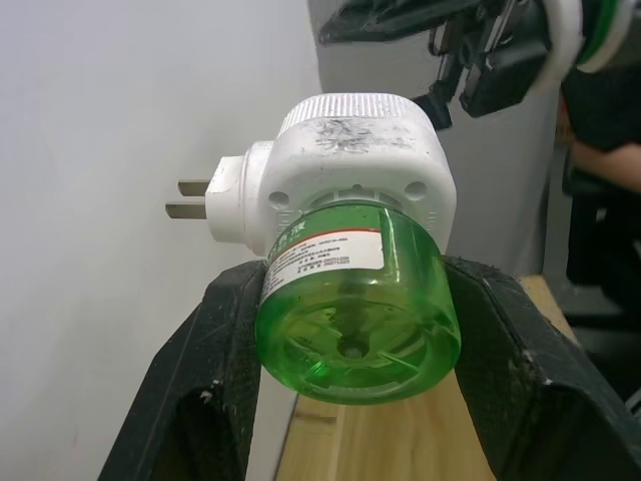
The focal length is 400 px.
(1) Jaw opening for the green liquid bottle near x=357, y=326? Don't use digits.
Solution: Four centimetres
(2) the depth at the green liquid bottle near x=357, y=326? Don't use digits.
Solution: Seven centimetres
